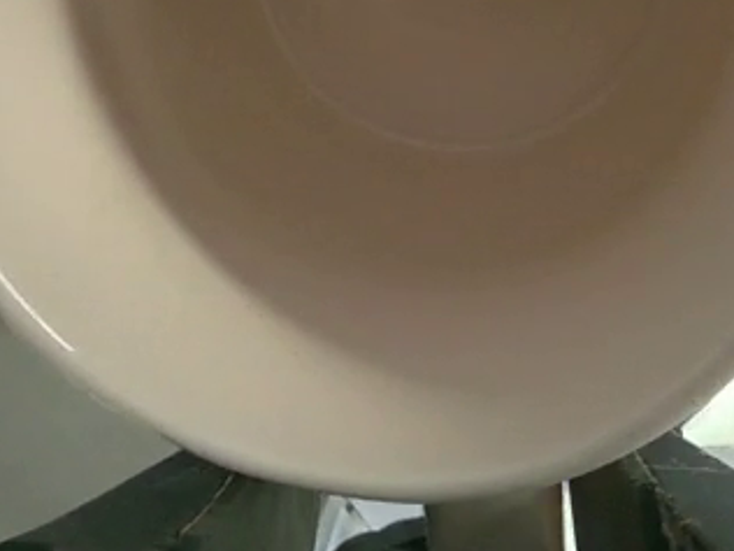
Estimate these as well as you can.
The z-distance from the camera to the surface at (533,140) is 12.6 cm.
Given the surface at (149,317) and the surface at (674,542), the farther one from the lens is the surface at (149,317).
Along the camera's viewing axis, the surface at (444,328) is 10.8 cm out.
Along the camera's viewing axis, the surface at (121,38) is 11.1 cm out.
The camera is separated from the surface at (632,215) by 10.6 cm.
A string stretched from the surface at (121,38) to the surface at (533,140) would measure 5.6 cm.
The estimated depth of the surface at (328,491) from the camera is 9.5 cm.
